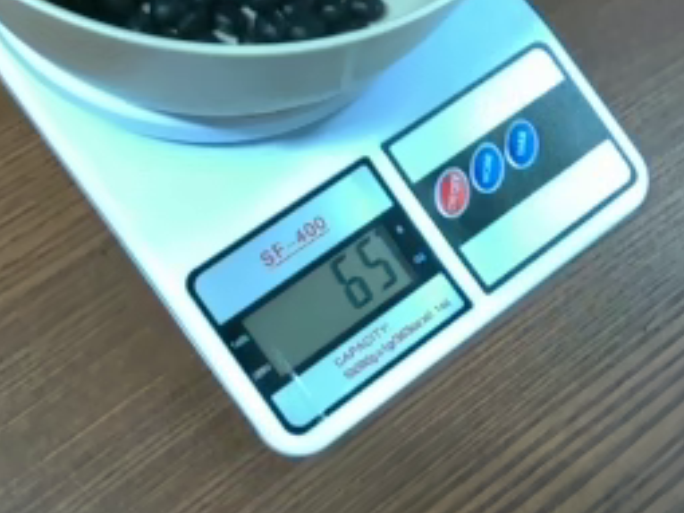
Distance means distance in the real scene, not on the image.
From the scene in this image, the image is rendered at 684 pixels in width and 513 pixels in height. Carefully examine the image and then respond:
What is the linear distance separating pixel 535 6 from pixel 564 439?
153mm

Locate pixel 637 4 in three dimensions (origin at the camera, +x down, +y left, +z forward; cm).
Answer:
(-9.1, -10.7, 32.7)

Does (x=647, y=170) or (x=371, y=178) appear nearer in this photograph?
(x=371, y=178)

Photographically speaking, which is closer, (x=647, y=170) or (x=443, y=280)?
(x=443, y=280)

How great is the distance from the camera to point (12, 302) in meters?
0.258

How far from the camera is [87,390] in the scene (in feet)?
0.831

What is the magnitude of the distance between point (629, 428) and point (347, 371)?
0.096 m

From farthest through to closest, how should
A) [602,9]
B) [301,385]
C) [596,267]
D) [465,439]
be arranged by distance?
[602,9], [596,267], [465,439], [301,385]

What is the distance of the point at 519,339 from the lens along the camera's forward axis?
28.0cm

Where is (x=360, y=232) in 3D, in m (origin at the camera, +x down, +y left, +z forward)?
(-0.007, -0.005, 0.260)

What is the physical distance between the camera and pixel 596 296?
0.947 feet

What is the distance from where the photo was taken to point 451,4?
0.193 m

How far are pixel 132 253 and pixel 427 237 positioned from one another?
0.287 feet

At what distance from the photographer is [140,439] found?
0.825 ft

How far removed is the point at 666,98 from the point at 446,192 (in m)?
0.102

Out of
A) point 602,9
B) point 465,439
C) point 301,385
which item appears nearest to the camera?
point 301,385

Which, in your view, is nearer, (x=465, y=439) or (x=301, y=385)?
(x=301, y=385)

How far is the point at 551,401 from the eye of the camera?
0.902 ft

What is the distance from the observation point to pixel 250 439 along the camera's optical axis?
10.10 inches

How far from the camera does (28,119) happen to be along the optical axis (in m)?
0.277

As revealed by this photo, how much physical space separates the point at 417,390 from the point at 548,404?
0.139ft

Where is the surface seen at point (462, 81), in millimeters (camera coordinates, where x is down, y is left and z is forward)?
(-54, -37, 278)
